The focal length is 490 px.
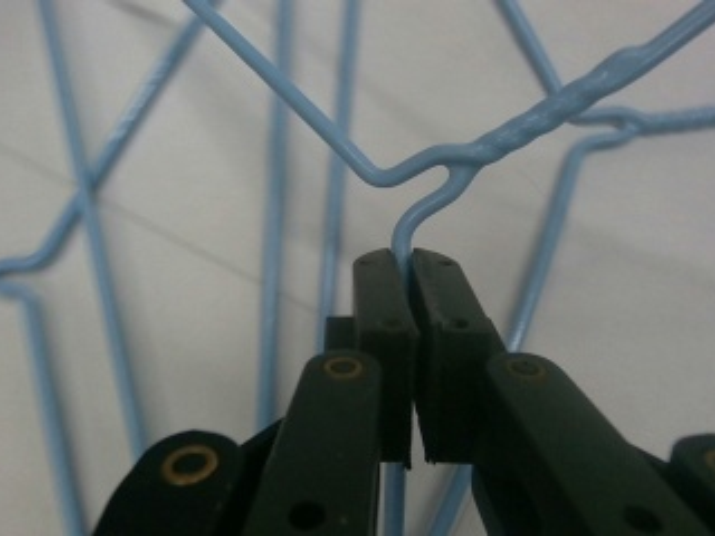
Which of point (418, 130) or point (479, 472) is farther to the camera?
point (418, 130)

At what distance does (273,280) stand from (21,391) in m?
0.092

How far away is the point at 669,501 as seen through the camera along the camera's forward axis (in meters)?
0.048

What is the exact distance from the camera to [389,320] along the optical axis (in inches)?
3.17

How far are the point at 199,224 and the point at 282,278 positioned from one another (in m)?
0.035

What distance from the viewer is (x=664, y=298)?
0.143m

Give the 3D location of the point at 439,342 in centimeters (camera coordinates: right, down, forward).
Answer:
(1.3, 1.2, 7.6)

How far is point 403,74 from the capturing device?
16.7 centimetres

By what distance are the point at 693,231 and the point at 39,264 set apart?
0.214 metres

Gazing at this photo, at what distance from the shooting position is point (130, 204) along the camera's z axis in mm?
169

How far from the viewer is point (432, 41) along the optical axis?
0.169 m

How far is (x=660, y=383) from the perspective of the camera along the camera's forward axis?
139 mm

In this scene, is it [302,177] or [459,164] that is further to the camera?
[302,177]

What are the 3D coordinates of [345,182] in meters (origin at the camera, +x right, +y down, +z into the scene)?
(-0.004, -0.029, 0.162)

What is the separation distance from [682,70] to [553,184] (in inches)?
2.27

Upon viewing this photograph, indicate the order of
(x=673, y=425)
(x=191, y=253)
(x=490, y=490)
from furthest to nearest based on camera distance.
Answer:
(x=191, y=253) > (x=673, y=425) > (x=490, y=490)

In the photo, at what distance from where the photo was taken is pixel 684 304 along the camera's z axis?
14.2 cm
